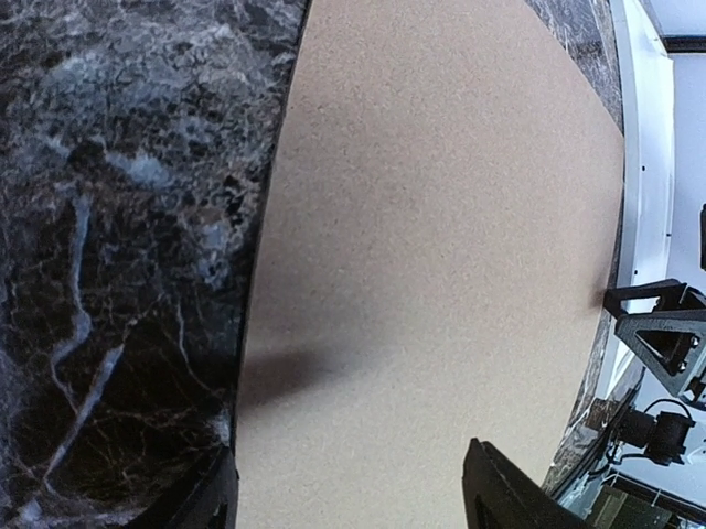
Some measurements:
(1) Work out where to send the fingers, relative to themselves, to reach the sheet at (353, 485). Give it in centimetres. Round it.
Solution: 0 right, 4 down, 2 forward
